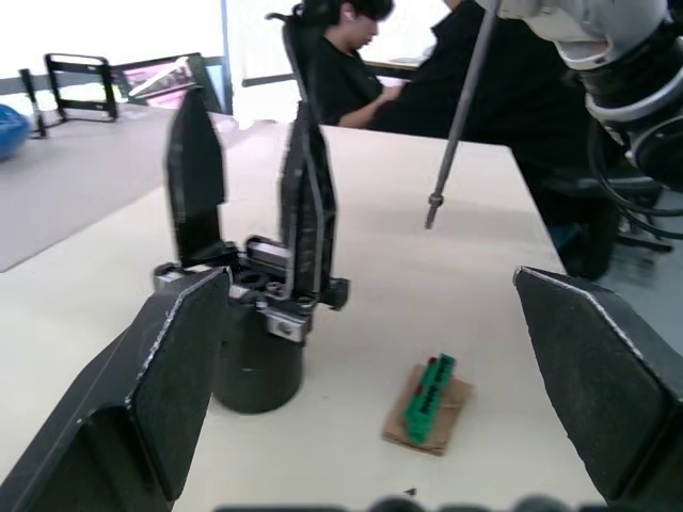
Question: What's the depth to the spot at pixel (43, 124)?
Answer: 0.579 m

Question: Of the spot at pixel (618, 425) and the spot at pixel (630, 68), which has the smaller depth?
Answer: the spot at pixel (618, 425)

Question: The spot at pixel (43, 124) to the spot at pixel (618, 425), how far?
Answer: 0.718 m

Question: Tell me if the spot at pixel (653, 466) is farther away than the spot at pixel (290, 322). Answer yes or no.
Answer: no

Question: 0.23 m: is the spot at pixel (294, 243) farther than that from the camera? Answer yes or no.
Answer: no

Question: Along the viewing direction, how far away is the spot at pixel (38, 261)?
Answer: 0.305 m

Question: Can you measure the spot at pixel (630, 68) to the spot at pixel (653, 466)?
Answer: 0.293 m

